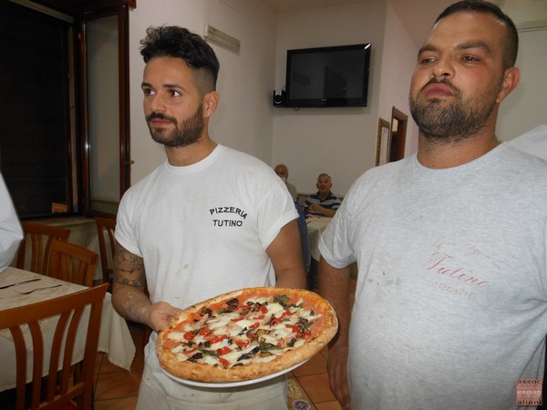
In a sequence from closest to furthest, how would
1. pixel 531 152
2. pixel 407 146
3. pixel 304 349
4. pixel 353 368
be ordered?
pixel 304 349 → pixel 353 368 → pixel 531 152 → pixel 407 146

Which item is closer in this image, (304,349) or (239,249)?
(304,349)

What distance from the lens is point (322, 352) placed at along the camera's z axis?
2.87 metres

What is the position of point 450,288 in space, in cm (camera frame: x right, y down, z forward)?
(44, 21, 85)

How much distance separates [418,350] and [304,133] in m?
4.63

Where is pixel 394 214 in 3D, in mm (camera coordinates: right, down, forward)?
(348, 28, 999)

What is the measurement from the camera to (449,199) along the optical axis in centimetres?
91

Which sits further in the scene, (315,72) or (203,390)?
(315,72)

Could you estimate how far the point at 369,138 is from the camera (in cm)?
489

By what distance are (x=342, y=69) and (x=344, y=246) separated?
161 inches

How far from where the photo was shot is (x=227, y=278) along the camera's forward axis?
1.16 m

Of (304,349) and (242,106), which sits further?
(242,106)

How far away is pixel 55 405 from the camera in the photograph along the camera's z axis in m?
1.50

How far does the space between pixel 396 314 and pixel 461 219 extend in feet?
0.99

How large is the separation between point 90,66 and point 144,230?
2.72 metres

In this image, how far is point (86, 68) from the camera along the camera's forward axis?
10.6 feet

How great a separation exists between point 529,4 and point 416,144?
644cm

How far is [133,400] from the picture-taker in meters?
2.17

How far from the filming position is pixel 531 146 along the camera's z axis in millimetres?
1267

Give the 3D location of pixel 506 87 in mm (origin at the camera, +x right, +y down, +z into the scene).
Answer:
(641, -325, 954)

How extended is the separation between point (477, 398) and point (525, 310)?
25cm

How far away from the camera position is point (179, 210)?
122 centimetres

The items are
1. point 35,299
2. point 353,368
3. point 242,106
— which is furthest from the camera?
point 242,106
